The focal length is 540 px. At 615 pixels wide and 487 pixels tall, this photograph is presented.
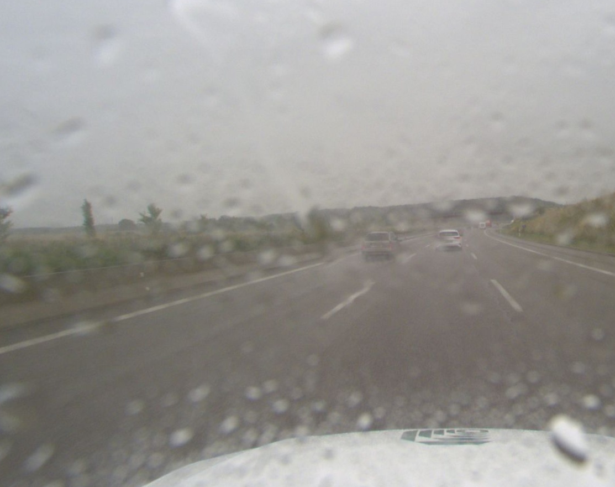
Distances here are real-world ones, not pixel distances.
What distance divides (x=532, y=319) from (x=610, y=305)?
7.39 ft

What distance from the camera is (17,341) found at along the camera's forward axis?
8633mm

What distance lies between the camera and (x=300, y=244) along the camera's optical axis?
27.3 m

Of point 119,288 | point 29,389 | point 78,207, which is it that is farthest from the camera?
point 78,207

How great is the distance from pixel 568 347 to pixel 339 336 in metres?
3.14

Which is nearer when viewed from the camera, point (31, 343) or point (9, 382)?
point (9, 382)

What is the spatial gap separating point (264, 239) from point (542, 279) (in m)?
13.2

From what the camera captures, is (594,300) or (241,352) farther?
(594,300)

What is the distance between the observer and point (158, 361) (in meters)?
6.92

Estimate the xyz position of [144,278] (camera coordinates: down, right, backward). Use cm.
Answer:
(78, -358, -1388)

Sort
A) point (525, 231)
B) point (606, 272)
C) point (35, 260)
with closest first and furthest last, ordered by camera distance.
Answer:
point (35, 260), point (606, 272), point (525, 231)

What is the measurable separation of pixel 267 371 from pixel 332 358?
34.2 inches

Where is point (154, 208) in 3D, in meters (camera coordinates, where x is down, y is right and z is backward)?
(-3.79, -15.56, -64.16)

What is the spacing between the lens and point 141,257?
1557 centimetres

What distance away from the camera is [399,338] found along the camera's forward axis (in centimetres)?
743

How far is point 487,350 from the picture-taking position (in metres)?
6.37

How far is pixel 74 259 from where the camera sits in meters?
12.6

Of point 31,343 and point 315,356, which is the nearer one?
point 315,356

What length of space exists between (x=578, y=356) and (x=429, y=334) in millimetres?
2256

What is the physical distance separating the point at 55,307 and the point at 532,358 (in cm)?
870

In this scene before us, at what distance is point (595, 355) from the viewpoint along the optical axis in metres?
5.72

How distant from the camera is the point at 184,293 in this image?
14225 millimetres

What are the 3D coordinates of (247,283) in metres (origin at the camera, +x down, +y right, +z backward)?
(1.12, -1.54, -16.39)
